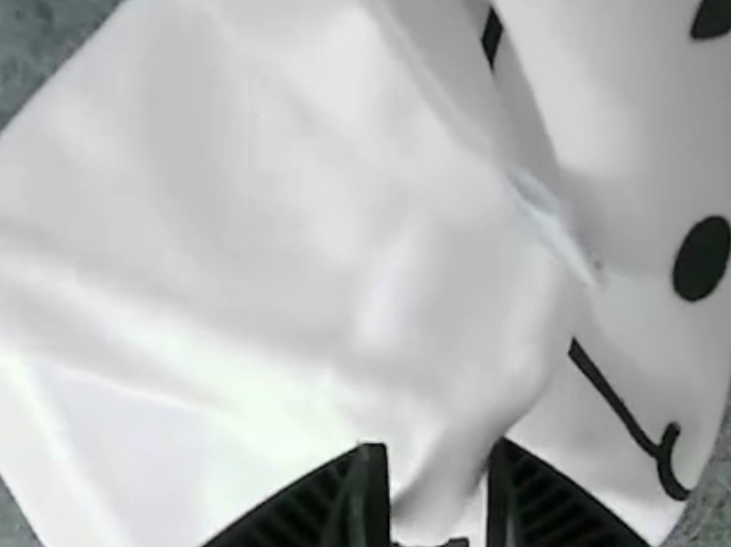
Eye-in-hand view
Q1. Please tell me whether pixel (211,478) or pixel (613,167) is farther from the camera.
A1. pixel (211,478)

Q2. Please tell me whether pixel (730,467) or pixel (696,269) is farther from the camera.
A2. pixel (730,467)

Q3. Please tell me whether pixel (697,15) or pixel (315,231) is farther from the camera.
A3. pixel (315,231)

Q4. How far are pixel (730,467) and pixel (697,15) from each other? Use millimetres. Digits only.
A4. 92

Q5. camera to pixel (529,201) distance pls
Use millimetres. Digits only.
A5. 133

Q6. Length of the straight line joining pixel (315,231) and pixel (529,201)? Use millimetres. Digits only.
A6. 38

